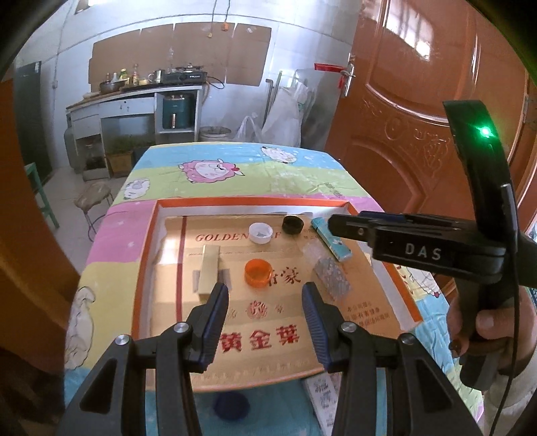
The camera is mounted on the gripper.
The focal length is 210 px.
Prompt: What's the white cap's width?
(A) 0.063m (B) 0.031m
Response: B

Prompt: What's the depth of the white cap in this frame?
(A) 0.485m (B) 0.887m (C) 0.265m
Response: C

